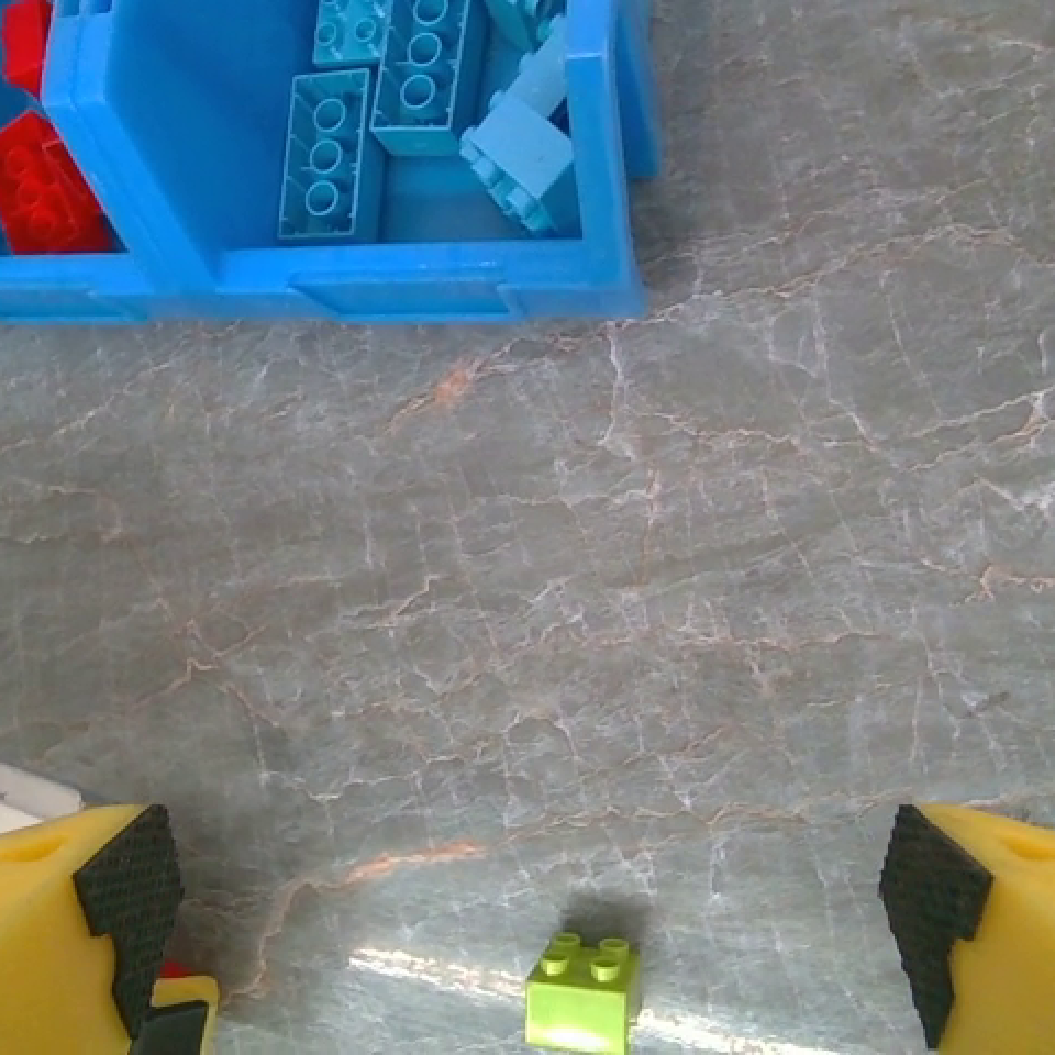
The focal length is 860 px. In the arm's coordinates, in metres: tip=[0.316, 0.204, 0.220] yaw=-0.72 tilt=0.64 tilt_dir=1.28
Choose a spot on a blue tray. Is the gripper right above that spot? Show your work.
Blue tray: pixel (168, 93)
Going straight down, the gripper lands at: (705, 693)
Offset right in the image ≈ -0.147 m
Offset up in the image ≈ 0.183 m
Image right, in the arm's axes = (cos(yaw), sin(yaw)) = (cos(-0.72), sin(-0.72)) = (0.752, -0.659)
Image up, in the arm's axes = (-sin(yaw), cos(yaw)) = (0.659, 0.752)
Move = offset right × image right + offset up × image up = -0.147 × (0.752, -0.659) + 0.183 × (0.659, 0.752) = (0.010, 0.234) m
Goal = tip + move = (0.316, 0.204) + (0.010, 0.234) = (0.326, 0.438) m
Length of the move = √(0.010² + 0.234²) = 0.234 m
Lined up (within 0.02 m)? 0.234 ≥ 0.02, so no
